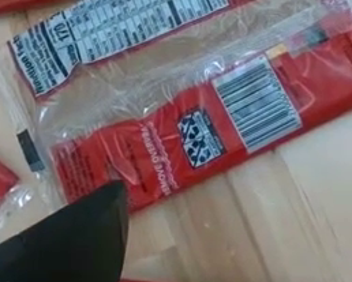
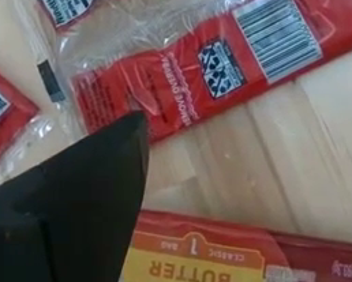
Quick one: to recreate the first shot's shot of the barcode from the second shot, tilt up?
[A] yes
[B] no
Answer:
A
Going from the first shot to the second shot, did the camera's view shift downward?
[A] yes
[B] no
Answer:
A
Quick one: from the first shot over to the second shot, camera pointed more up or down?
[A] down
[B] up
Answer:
A
